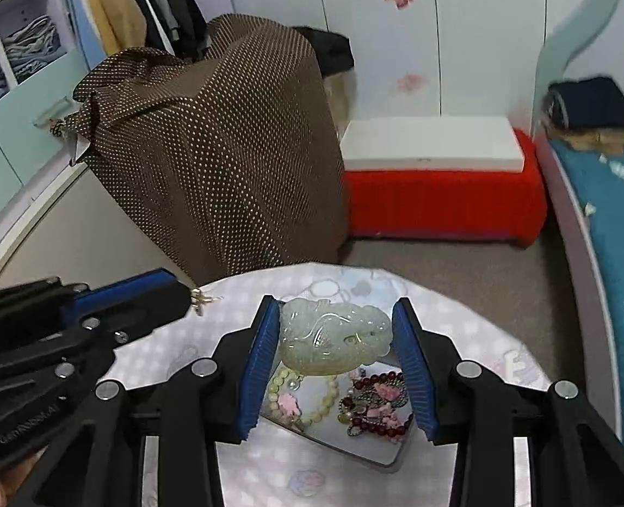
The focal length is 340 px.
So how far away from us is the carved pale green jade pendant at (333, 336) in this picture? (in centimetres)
Around 11.5 cm.
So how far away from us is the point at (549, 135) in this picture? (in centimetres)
Around 86.4 cm.
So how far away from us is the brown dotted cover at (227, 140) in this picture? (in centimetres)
Around 61.4 cm.
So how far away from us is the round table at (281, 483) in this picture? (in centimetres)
Around 23.7 cm.
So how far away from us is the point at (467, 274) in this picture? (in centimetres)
Around 110.2 cm.
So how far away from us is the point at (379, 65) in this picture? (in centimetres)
Around 107.2 cm.
